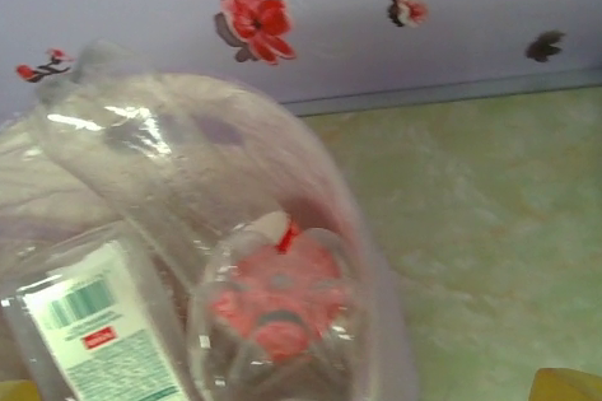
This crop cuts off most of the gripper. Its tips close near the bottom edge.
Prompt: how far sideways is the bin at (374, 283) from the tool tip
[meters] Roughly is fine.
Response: right: 0.03

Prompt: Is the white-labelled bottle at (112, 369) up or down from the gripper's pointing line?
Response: down

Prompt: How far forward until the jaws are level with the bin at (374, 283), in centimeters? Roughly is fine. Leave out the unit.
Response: 6

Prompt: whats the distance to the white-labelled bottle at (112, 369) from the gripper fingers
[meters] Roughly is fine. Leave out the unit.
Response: 0.14

